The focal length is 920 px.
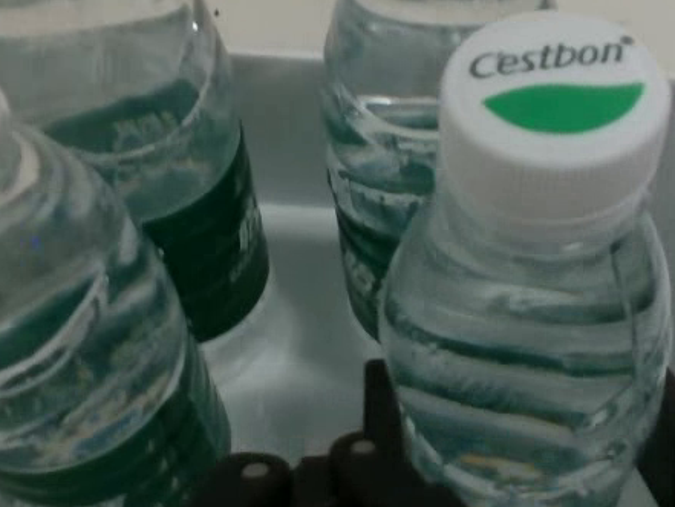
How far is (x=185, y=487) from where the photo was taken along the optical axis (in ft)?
0.778

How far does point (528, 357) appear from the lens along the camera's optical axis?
13.6 centimetres

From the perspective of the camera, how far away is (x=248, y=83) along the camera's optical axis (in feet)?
0.963

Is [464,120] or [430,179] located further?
[430,179]

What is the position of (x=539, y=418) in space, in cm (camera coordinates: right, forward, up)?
(3.2, 14.4, -2.6)

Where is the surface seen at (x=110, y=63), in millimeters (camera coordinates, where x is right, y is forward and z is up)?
(-48, 203, 41)

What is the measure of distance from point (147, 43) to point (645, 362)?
126 mm

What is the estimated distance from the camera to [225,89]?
0.762 ft

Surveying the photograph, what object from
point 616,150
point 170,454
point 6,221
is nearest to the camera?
point 616,150

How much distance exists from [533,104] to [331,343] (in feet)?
0.683

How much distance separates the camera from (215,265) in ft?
0.842

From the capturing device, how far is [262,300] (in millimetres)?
297

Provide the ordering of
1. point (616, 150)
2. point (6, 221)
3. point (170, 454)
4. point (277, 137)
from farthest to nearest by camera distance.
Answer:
point (277, 137)
point (170, 454)
point (6, 221)
point (616, 150)

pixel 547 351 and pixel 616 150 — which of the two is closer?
pixel 616 150

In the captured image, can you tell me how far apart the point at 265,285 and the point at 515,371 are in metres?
0.166

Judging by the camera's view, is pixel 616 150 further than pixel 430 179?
No

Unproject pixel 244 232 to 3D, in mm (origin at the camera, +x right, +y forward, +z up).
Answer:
(-26, 262, 6)

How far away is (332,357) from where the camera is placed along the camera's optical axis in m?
0.314

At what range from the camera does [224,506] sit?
0.415 ft

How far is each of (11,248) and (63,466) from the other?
61 millimetres

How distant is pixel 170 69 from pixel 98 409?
77mm

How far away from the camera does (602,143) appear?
0.112 meters

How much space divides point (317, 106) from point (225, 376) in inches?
3.67
